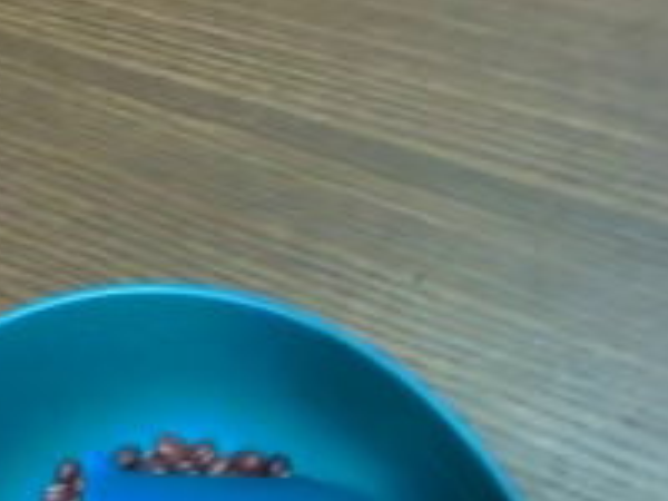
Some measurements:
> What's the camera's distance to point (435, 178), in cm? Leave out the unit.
34.1
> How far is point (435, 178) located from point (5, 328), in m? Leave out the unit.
0.157
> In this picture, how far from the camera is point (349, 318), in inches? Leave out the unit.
12.9
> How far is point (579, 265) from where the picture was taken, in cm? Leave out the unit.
32.8
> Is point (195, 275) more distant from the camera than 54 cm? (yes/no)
No
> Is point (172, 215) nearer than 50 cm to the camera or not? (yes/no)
Yes
